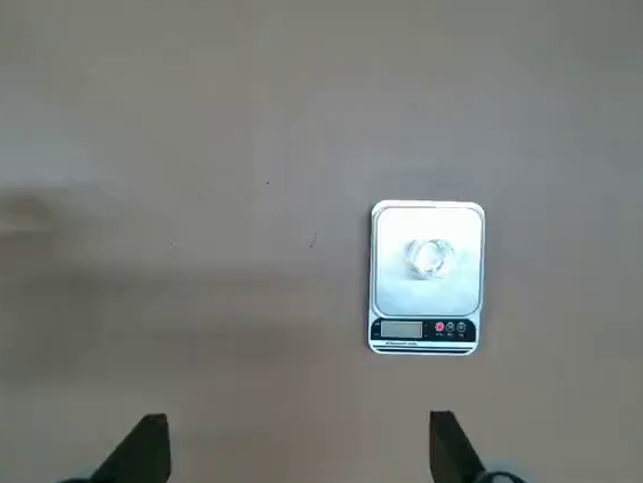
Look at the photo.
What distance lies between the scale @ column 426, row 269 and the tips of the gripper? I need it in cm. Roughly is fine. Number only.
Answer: 43
